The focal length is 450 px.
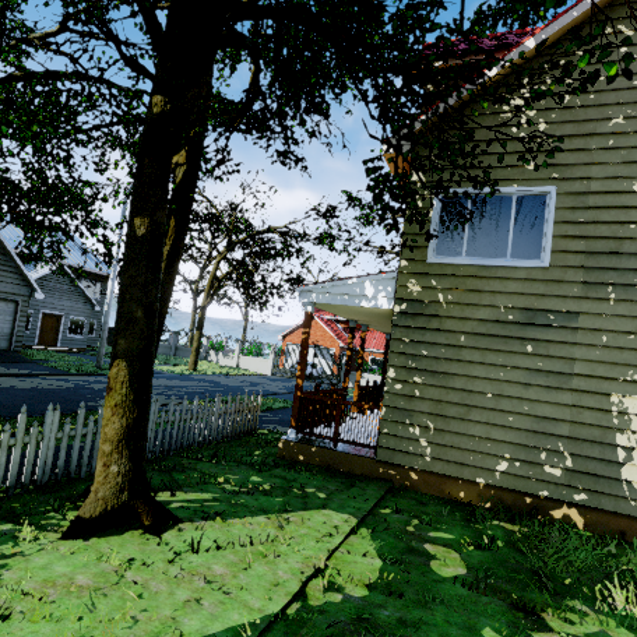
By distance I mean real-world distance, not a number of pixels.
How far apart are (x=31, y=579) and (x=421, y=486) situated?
603 cm

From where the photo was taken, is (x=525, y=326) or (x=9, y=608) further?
(x=525, y=326)

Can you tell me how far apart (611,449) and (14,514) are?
26.9 ft

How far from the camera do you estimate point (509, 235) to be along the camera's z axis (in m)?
7.92

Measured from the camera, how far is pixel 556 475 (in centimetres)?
720

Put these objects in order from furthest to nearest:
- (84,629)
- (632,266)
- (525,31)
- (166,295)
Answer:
(166,295)
(525,31)
(632,266)
(84,629)

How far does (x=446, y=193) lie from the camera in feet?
22.8

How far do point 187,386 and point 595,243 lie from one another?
58.2 feet

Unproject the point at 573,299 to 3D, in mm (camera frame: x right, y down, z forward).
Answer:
(4160, -303, 7409)

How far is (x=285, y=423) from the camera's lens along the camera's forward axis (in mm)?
13405

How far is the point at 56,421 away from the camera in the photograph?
19.7ft

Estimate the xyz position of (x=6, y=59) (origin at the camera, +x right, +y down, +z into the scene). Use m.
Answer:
(-13.45, -11.15, 18.96)

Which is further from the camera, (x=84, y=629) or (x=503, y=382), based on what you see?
(x=503, y=382)

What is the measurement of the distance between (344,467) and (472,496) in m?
2.28

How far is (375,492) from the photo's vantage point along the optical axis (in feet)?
24.2

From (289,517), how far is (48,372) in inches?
689

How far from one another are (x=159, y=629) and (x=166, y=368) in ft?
86.3

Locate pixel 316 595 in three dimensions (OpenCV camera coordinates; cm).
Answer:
(-2, 253, 407)

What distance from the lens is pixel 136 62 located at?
1208 centimetres

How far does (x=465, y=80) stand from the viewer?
542 cm

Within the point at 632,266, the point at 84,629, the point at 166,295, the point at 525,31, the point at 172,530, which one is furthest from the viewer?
the point at 166,295

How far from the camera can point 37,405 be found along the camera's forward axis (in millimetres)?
11835

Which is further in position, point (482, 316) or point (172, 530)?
point (482, 316)
